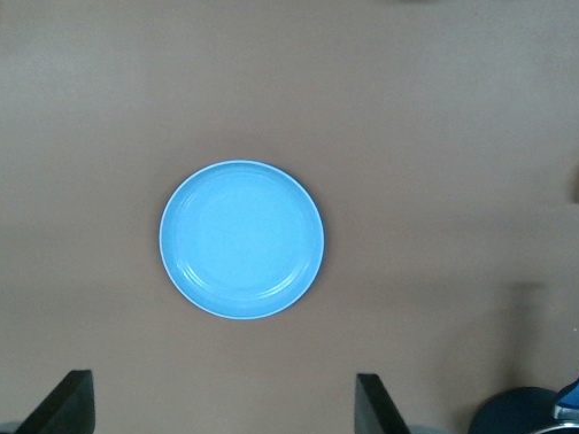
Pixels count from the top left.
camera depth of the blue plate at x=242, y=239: 56cm
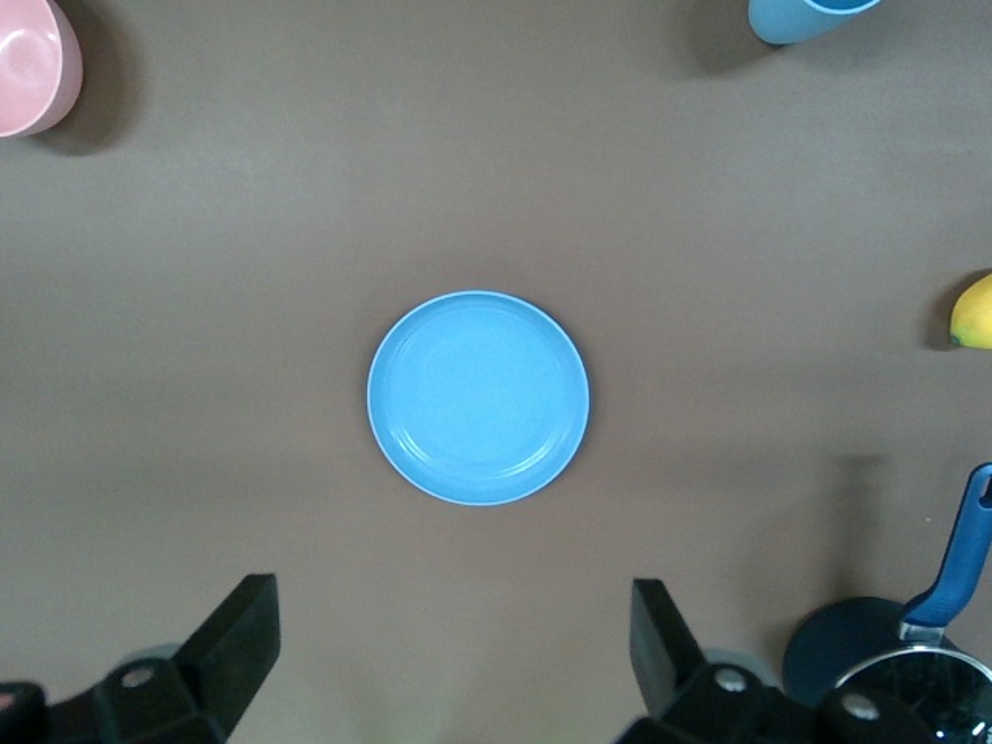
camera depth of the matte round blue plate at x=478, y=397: 56cm
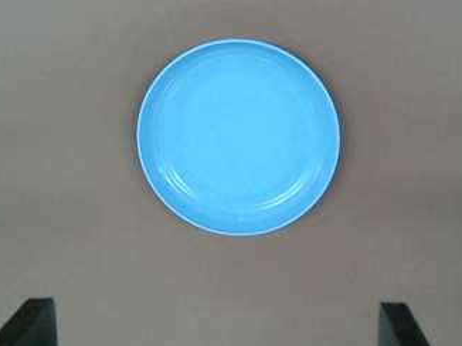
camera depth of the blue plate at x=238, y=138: 56cm
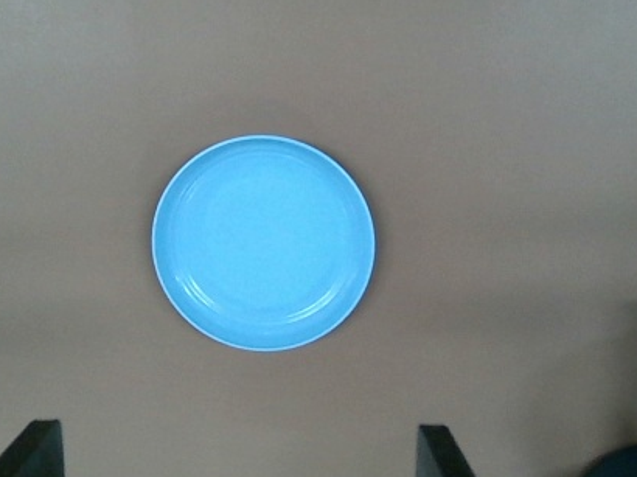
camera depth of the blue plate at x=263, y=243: 55cm
